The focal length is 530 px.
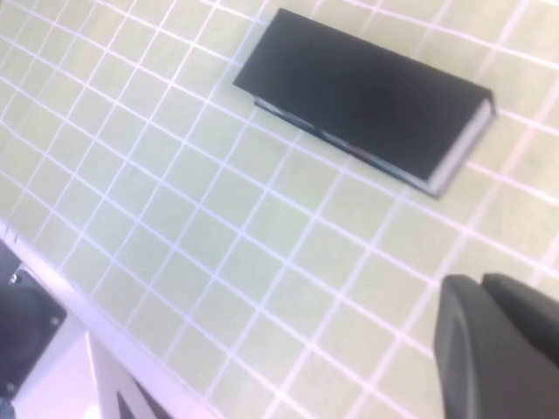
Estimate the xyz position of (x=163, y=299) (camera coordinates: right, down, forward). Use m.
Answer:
(-0.092, 0.064, 0.431)

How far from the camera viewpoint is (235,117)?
446mm

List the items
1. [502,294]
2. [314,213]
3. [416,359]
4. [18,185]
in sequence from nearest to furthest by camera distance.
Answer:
[502,294], [416,359], [314,213], [18,185]

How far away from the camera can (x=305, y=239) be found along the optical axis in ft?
1.283

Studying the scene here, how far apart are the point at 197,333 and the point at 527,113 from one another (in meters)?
0.280

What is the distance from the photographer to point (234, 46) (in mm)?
464

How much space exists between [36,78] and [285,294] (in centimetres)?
38.3

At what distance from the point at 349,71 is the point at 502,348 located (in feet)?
0.987

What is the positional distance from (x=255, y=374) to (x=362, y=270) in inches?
4.24

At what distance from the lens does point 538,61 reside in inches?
13.79

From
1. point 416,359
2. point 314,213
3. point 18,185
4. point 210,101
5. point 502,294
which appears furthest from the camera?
point 18,185

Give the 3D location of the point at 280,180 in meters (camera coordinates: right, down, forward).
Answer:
(0.002, -0.032, 0.413)

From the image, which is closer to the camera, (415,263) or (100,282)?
(415,263)

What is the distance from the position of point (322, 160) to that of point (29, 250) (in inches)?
11.94

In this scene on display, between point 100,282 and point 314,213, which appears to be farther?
point 100,282

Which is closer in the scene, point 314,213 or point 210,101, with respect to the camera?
point 314,213

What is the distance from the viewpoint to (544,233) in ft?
1.061

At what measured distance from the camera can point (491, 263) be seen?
1.089ft

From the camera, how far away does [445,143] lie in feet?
1.047

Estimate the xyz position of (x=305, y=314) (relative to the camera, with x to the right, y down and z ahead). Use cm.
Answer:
(2.0, 6.7, 37.6)

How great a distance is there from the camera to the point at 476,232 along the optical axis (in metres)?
0.341

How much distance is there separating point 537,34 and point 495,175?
10.0 centimetres

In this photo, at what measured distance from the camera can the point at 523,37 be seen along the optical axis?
358mm
